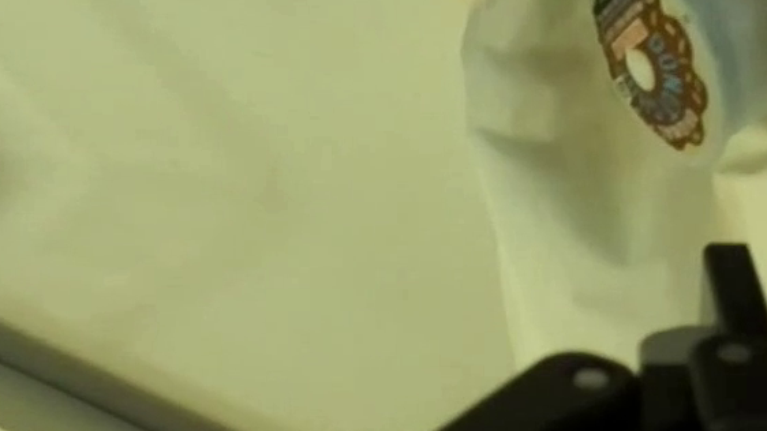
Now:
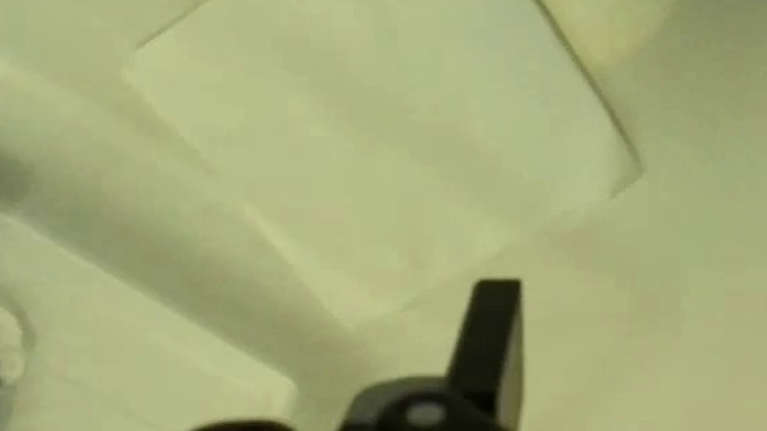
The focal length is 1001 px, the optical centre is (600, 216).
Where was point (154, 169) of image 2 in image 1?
out of view
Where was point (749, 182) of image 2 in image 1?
[388, 114]
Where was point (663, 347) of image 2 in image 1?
[290, 249]
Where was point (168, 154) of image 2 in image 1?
out of view
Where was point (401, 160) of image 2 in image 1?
out of view
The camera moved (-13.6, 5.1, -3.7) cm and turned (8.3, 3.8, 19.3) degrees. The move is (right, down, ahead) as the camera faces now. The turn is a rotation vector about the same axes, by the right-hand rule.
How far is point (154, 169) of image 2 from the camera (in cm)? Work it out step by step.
In image 1: out of view, so can't triangulate
Depth by eye ≈ 34.5 cm
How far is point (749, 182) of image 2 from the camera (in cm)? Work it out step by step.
In image 1: (388, 114)
Lens distortion: small
Without the rotation = (388, 114) rotated by (-8.3, -3.8, -19.3) degrees = (321, 345)
Parallax in x = 321 - 749 = -428 px
Pixels from centre = 321 - 600 = -279 px
Depth = (focal length · move right - pixels from centre · move ahead) / parallax = (1001 · (-13.6) - (-279) · (-3.7)) / (-428) = (-13613.6 - 1032.3) / (-428) = -14645.9 / (-428) = 34.2 cm
